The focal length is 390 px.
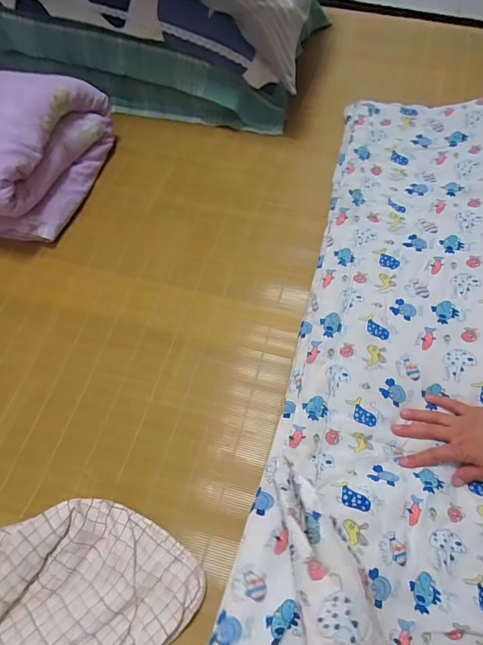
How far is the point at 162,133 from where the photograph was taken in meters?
0.884

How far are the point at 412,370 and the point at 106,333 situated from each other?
1.623ft

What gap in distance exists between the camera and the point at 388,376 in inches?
22.02

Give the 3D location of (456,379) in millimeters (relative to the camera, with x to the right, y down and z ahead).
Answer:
(324, 86, 540)

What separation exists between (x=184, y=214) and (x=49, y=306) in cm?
29.1

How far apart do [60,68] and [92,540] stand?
96.9cm

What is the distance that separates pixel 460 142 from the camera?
29.75 inches

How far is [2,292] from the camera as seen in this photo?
72.8 cm

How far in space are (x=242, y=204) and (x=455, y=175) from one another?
415mm

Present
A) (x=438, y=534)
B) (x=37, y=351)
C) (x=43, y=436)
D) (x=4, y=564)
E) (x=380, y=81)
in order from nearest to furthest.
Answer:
(x=438, y=534) → (x=4, y=564) → (x=43, y=436) → (x=37, y=351) → (x=380, y=81)

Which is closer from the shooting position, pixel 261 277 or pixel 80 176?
pixel 261 277

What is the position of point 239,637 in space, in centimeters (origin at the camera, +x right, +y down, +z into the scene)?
(0.2, 31.3, 37.3)

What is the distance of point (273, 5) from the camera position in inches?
26.66

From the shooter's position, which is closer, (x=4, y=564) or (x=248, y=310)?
(x=4, y=564)

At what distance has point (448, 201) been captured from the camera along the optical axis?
691mm

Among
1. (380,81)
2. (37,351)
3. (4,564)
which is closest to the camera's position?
(4,564)

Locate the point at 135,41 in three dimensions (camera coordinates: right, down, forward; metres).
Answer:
(-0.192, -0.540, 0.840)

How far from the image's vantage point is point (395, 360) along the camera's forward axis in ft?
1.862

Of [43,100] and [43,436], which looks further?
[43,100]

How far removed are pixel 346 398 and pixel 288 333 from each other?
15.3 centimetres

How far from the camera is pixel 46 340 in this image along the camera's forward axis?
0.689 m

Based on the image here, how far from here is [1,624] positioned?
488mm

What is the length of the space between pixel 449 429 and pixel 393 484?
0.112 m
